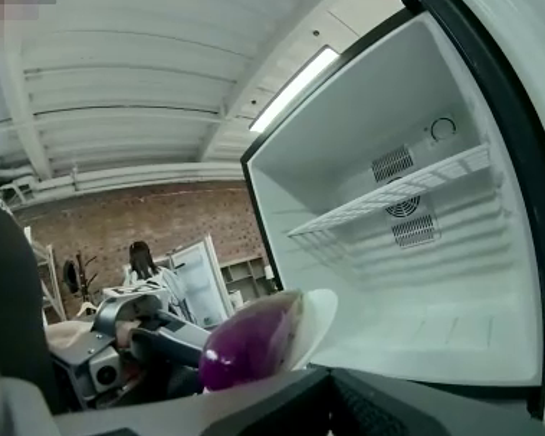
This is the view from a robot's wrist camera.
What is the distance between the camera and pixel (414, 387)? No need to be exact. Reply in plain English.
Seen from the camera, pixel (414, 387) lies at a depth of 6 centimetres.
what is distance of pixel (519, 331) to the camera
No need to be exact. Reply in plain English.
The distance from the camera to pixel (519, 331) is 14 centimetres.
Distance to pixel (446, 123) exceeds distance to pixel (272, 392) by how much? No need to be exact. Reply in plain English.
Behind pixel (272, 392), at a greater camera distance, sits pixel (446, 123), by 23 centimetres.
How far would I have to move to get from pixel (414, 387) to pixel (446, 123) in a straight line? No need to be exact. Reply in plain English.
The distance from pixel (414, 387) to pixel (446, 123) is 43 centimetres.
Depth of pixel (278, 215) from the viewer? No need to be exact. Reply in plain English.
From the look of it, pixel (278, 215) is 44 centimetres from the camera.
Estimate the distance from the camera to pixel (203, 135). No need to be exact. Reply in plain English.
From the look of it, pixel (203, 135) is 290 centimetres from the camera.
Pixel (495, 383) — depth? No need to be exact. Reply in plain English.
From the viewpoint of this photo, pixel (495, 383) is 10 centimetres away.
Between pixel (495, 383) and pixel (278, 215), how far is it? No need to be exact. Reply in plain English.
A string stretched from pixel (278, 215) to pixel (495, 383) would measure 43 centimetres.
